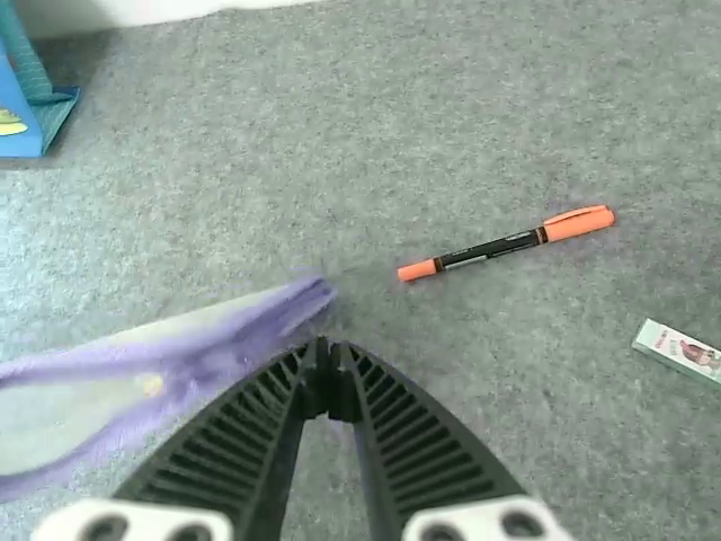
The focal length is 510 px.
<question>Relative to the camera, is the spot at pixel (36, 334) nearer than the spot at pixel (521, 213)? Write 1 for yes and 0 for no.</question>
<answer>0</answer>
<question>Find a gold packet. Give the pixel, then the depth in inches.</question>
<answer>I don't see any gold packet in this image.</answer>
<question>Which is the far one, the spot at pixel (103, 466) or the spot at pixel (286, 405)? Answer in a sentence.</question>
<answer>For the spot at pixel (103, 466) versus the spot at pixel (286, 405), the deeper object is the spot at pixel (103, 466).</answer>
<question>Can the camera see the small flat packet right now? Write 1 for yes and 0 for no.</question>
<answer>1</answer>
